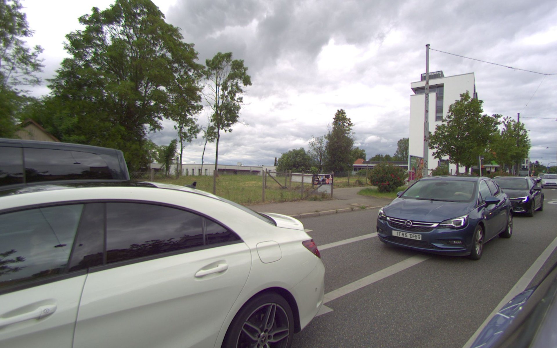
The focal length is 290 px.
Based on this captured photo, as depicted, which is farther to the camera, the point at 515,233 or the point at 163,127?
the point at 163,127

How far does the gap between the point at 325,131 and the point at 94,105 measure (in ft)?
147

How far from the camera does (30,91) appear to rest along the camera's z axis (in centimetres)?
1832

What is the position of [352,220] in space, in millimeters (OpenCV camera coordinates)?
(2423, 1490, 9012)

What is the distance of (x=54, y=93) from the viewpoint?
21.4 metres

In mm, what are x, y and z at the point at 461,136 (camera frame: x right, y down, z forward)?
(17055, -3041, 26378)

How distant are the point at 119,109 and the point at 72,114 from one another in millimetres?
4201

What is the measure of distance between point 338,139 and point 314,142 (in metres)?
5.35

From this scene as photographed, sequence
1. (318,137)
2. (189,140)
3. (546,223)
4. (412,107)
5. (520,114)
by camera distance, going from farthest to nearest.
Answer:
1. (412,107)
2. (318,137)
3. (520,114)
4. (189,140)
5. (546,223)

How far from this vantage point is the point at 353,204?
12.5 m

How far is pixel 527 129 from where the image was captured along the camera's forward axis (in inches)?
1715

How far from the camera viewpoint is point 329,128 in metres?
61.4

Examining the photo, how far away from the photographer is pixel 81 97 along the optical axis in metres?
22.9

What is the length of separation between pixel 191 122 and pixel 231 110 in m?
9.02

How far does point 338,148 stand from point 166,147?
3943 cm

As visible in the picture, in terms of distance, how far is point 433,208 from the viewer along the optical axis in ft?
16.9

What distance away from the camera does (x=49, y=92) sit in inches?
833

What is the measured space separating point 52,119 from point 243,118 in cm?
1888

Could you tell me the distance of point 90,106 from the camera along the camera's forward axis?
21.4 metres

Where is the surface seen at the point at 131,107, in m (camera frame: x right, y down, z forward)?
(-12.42, -5.27, 24.92)

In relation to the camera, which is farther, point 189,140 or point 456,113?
point 189,140

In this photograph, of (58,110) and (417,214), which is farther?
(58,110)

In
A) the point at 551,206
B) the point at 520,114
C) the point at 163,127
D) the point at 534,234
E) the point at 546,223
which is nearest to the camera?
the point at 534,234
